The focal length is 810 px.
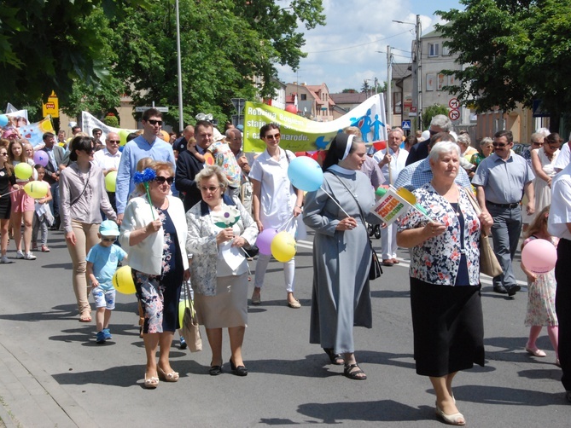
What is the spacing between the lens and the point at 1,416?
5358 mm

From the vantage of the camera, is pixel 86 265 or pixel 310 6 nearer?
pixel 86 265

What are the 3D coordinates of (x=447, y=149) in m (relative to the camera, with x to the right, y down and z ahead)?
(1.08, -0.43, 5.39)

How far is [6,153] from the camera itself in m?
14.0

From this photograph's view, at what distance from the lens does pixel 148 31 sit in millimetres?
44964

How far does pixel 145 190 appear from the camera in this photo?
20.9 feet

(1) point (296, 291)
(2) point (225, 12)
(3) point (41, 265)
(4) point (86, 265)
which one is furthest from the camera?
(2) point (225, 12)

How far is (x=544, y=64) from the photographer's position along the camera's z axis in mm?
30260

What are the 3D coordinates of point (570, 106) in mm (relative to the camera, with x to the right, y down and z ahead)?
(10769, -4079, 30583)

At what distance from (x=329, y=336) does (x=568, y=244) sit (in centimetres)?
201

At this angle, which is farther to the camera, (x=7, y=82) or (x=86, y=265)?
(x=86, y=265)

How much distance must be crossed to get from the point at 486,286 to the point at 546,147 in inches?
132

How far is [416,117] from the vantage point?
45068 millimetres

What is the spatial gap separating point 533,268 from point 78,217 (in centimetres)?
482

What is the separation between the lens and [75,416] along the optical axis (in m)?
5.63

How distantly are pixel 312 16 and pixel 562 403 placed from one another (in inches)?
1998

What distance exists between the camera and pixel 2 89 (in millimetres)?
4669

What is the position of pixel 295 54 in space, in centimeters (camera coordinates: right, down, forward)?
(70, -1083, 5491)

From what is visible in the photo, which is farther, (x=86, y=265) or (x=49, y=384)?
(x=86, y=265)

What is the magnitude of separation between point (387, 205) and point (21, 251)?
1081 cm

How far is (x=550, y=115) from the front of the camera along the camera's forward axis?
33350 mm

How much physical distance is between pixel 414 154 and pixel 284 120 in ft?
12.6

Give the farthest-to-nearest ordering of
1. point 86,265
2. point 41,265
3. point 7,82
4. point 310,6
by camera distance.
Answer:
point 310,6
point 41,265
point 86,265
point 7,82
